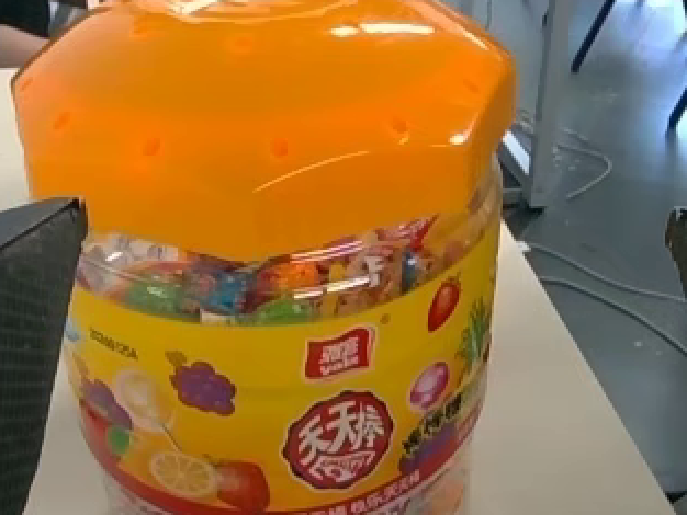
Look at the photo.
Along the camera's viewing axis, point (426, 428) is 9 in out.
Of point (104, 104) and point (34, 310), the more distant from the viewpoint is point (104, 104).
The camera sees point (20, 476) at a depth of 3 in.
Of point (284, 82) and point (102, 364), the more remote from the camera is point (102, 364).
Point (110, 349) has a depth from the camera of 8 in.
